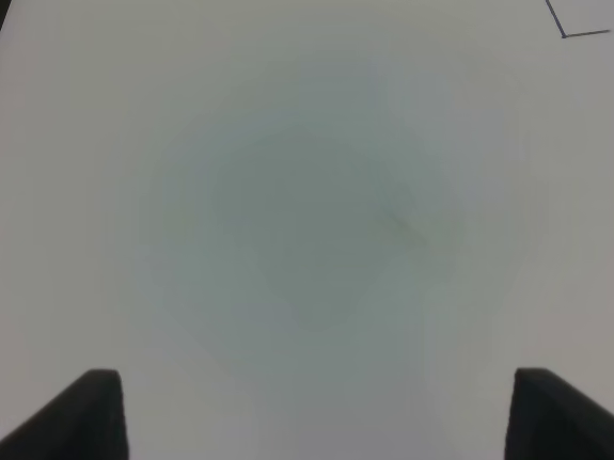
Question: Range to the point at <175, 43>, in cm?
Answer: 52.9 centimeters.

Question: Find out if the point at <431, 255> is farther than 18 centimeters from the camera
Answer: Yes.

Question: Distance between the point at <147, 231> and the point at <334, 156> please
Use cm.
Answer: 13.6 centimeters.

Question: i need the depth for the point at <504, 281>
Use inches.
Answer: 15.0 inches.

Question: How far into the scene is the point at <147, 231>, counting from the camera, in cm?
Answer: 42.6 centimeters.

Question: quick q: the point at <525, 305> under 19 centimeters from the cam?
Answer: No.

